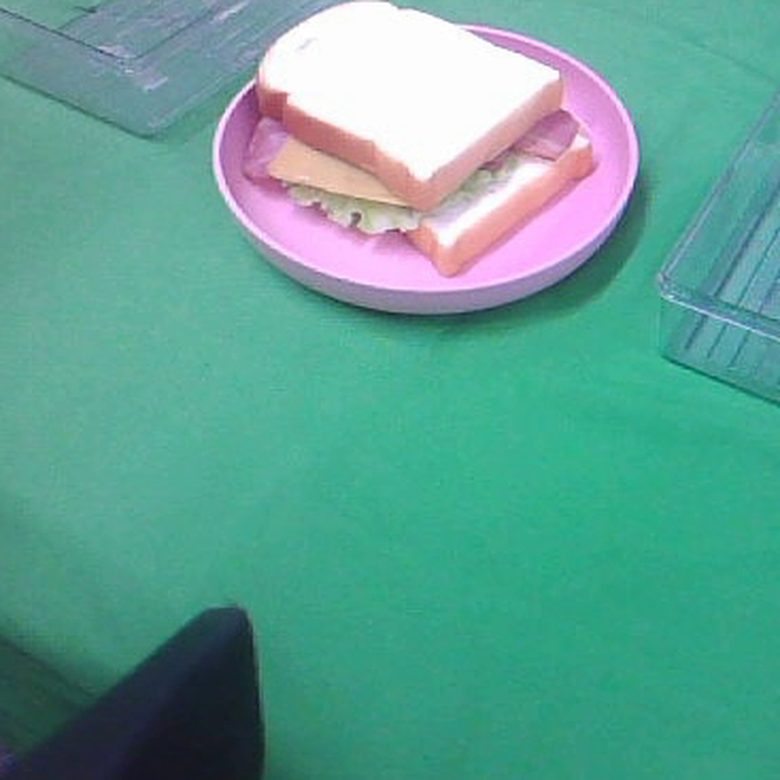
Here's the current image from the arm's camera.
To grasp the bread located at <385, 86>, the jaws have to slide left.
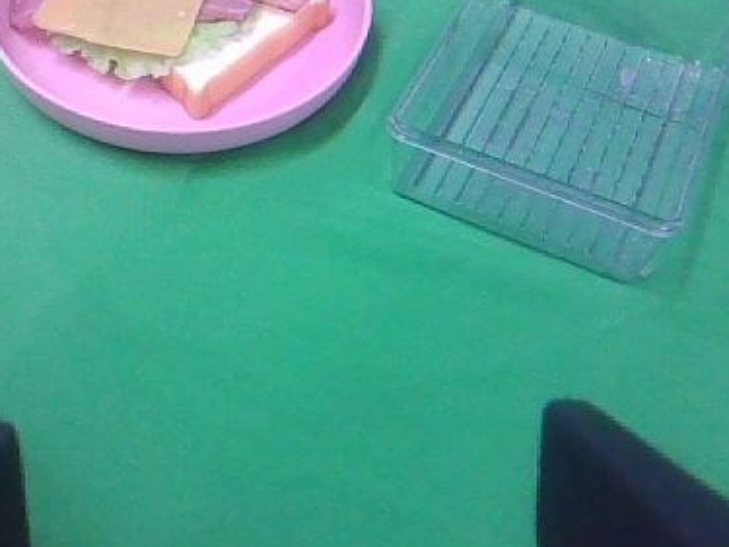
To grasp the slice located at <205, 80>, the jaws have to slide left.
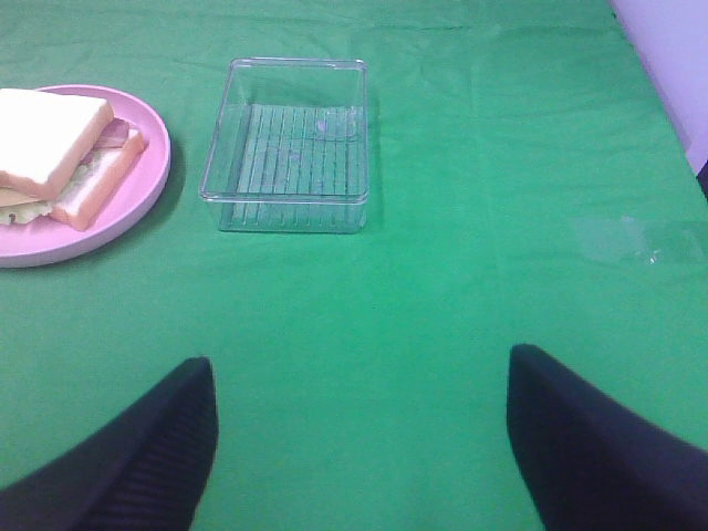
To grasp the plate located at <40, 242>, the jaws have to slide left.
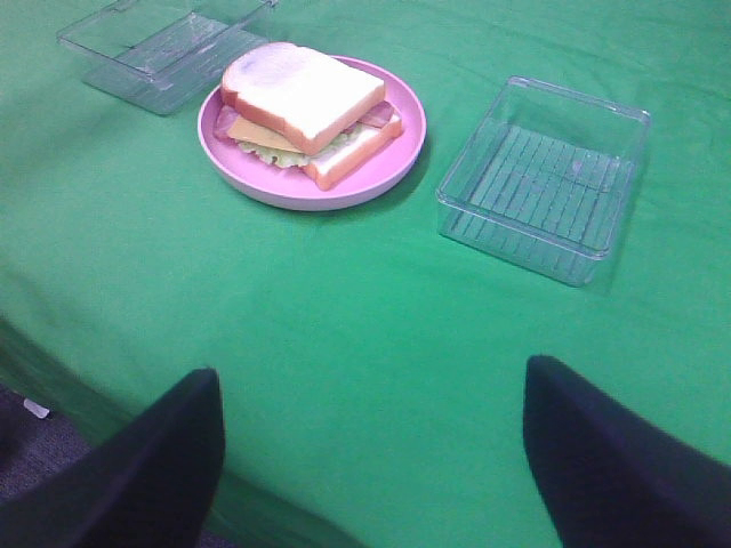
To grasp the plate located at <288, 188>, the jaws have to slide left.
